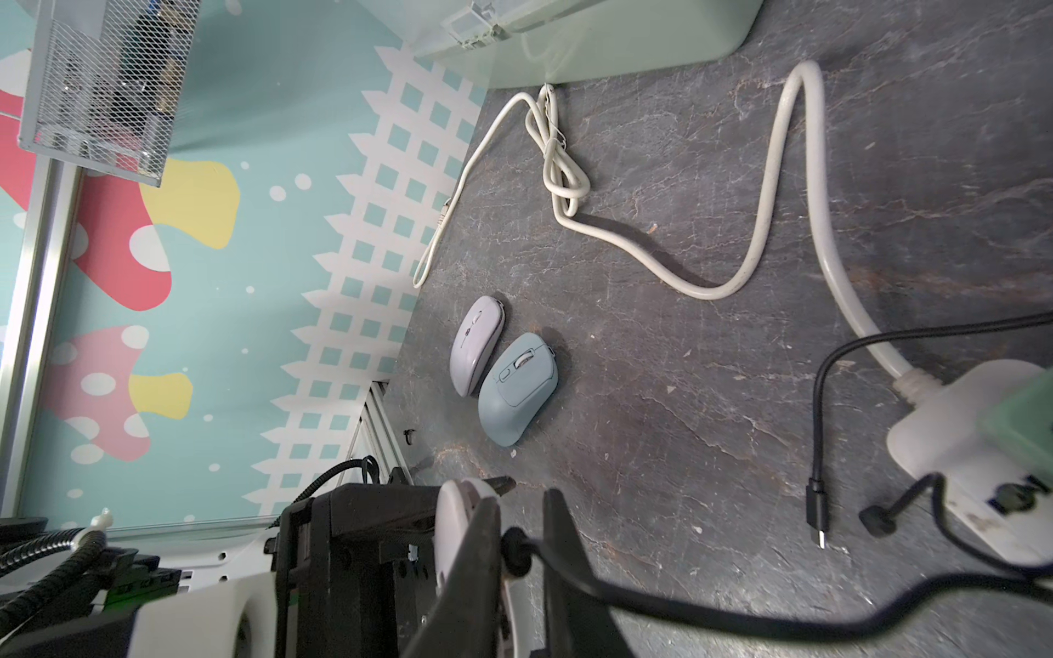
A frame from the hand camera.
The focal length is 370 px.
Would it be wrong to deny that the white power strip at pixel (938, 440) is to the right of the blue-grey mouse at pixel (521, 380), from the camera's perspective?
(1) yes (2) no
(1)
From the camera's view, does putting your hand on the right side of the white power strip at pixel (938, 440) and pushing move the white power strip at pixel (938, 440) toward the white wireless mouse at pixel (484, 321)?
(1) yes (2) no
(1)
